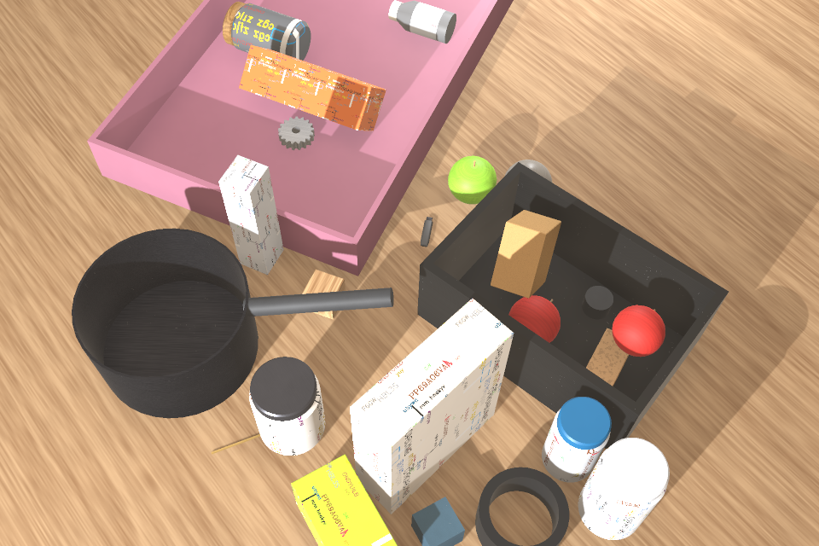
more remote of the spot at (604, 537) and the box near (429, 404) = spot at (604, 537)
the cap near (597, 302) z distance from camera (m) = 1.146
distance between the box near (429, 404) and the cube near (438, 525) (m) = 0.182
